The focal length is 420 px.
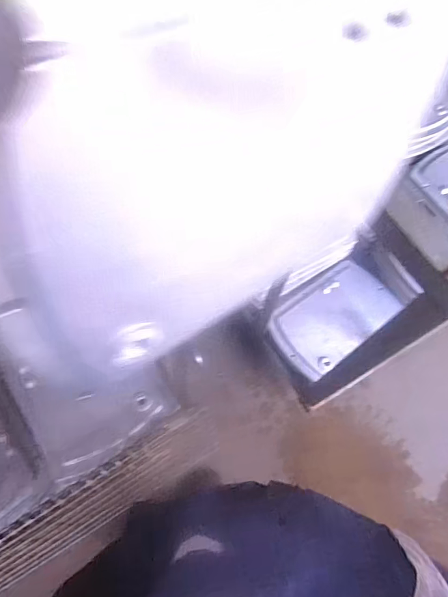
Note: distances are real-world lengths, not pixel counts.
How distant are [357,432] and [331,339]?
316 millimetres

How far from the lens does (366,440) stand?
128.8 centimetres

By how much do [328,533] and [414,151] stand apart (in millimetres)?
1406

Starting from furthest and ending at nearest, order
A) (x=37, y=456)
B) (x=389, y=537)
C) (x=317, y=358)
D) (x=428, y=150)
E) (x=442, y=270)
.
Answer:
1. (x=428, y=150)
2. (x=317, y=358)
3. (x=37, y=456)
4. (x=442, y=270)
5. (x=389, y=537)

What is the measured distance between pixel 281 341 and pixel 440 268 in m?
0.737

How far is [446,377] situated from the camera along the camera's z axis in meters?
1.414

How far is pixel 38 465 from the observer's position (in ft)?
2.739

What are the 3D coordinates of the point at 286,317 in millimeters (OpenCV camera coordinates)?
(179, 54, 1213)

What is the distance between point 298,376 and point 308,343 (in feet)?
0.317

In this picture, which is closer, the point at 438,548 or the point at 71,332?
the point at 71,332

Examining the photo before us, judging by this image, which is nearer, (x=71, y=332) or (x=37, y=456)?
(x=71, y=332)

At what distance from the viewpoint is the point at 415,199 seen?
128.9 cm

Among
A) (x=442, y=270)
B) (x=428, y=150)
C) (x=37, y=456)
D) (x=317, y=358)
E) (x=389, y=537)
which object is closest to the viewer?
(x=389, y=537)

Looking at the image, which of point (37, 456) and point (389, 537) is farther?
point (37, 456)

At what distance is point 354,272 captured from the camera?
126.7 centimetres

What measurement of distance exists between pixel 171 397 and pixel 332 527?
669 mm

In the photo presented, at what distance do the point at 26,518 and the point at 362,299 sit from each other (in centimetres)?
99.4

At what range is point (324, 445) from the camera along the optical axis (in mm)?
1298

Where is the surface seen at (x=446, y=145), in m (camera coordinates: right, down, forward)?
(0.714, -0.493, 1.360)

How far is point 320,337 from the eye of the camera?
47.80 inches

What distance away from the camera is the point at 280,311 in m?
1.208

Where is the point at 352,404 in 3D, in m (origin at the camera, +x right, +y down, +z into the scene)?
(0.393, 0.326, 1.298)

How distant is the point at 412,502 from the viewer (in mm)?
1242
